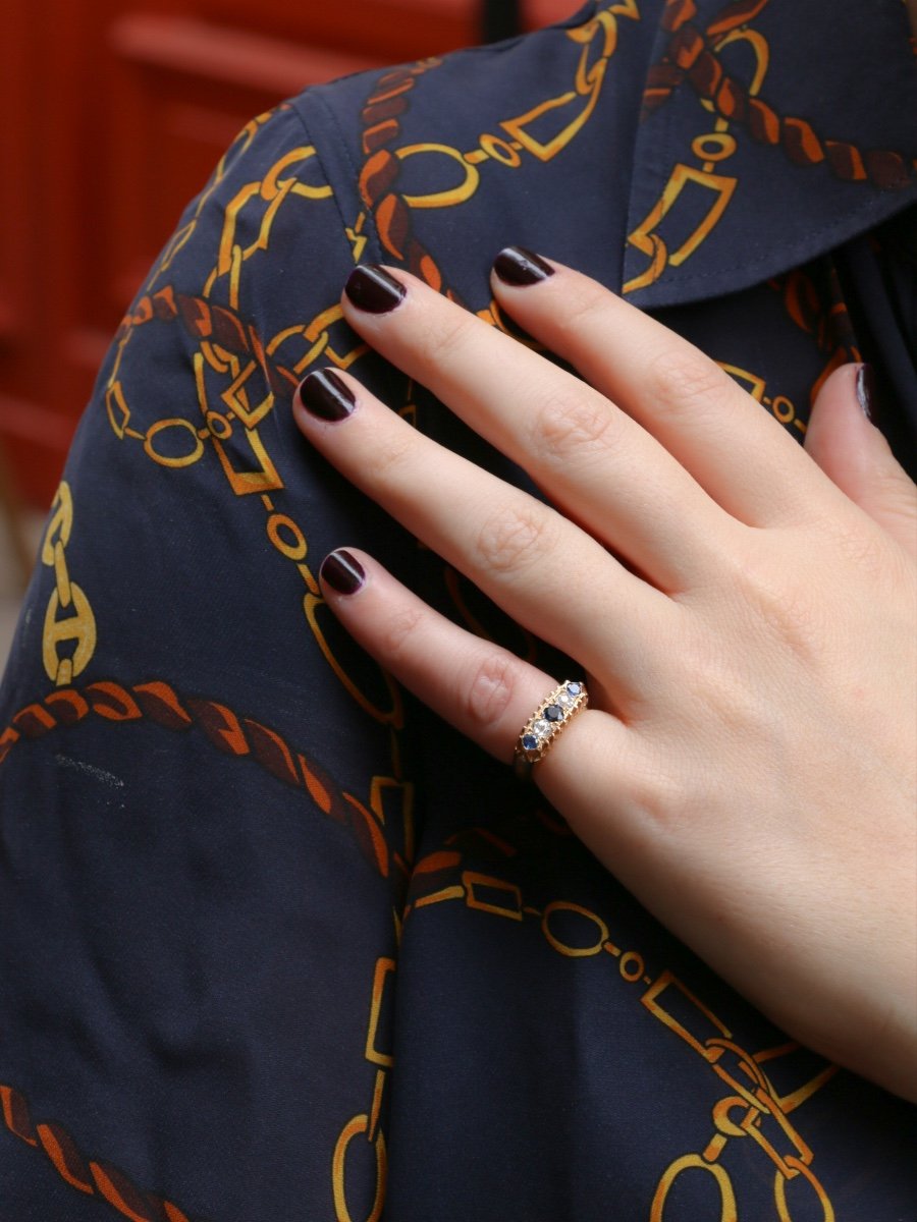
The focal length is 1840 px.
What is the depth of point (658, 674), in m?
0.286
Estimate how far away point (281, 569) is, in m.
0.295
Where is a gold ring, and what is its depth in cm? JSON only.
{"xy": [548, 725], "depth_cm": 28.8}
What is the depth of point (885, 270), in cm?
32.6
